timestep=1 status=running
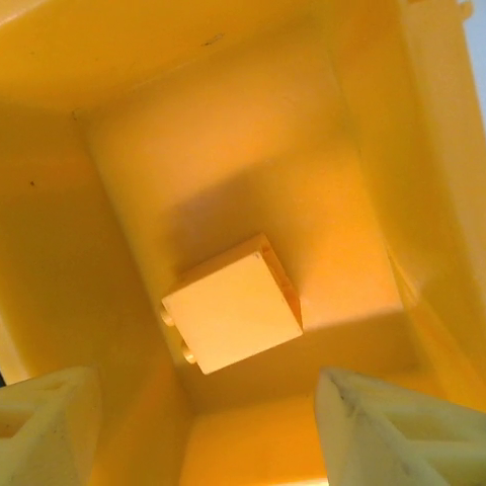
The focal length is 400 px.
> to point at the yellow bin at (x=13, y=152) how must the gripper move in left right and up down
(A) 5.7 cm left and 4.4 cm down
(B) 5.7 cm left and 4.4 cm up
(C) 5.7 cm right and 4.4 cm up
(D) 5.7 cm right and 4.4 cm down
(B)
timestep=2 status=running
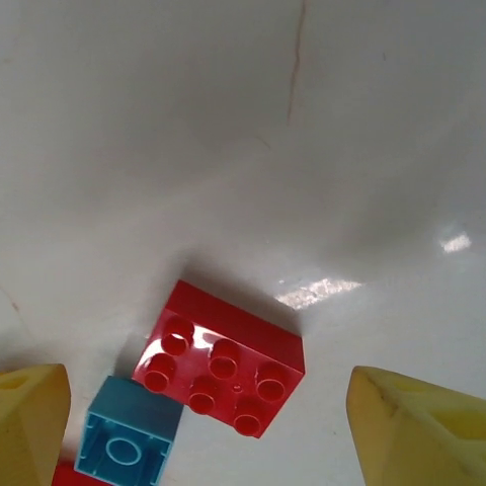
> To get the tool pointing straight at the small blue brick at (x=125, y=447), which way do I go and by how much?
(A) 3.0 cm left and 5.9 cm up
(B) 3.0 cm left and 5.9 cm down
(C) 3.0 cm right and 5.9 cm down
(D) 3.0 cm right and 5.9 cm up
(B)
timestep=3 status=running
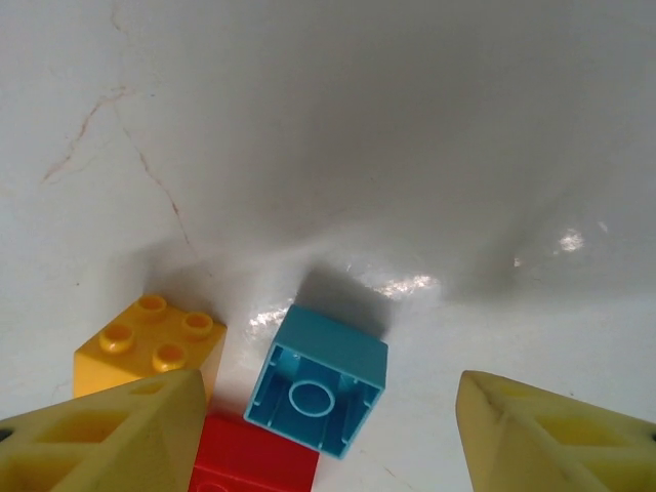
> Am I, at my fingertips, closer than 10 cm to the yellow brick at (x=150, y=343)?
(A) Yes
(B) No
(A)
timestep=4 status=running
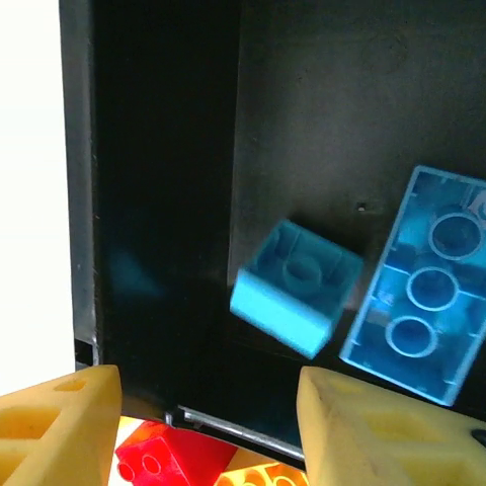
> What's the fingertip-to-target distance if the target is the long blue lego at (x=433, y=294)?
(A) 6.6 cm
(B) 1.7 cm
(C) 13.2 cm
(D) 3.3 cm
(A)
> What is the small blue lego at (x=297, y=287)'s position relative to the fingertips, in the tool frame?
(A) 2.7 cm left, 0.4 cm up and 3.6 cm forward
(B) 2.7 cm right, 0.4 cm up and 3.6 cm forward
(B)
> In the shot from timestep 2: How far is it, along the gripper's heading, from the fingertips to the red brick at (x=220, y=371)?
2.2 cm
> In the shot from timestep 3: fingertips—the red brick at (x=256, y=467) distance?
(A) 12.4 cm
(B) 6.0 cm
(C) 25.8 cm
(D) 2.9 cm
(B)
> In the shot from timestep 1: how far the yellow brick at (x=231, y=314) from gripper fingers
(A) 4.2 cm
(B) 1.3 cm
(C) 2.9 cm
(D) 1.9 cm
(A)
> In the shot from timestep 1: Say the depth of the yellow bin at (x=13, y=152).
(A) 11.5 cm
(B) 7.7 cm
(A)
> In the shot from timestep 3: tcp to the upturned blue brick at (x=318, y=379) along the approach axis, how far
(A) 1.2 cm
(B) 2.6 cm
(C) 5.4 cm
(A)
